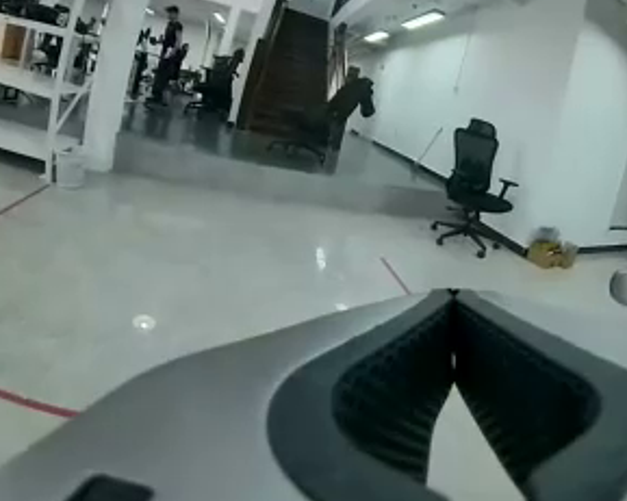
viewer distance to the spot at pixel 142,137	2.84 m.
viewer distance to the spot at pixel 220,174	2.94 m.
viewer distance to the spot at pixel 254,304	1.66 m.
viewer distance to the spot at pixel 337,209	3.10 m.
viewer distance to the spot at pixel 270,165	3.00 m.
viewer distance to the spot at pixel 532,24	2.21 m.
